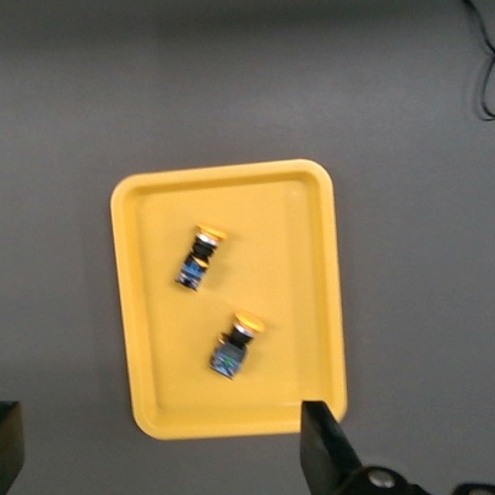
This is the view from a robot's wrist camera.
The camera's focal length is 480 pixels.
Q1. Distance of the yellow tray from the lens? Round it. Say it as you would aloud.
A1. twenty-four inches

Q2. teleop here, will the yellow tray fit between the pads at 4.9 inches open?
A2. no

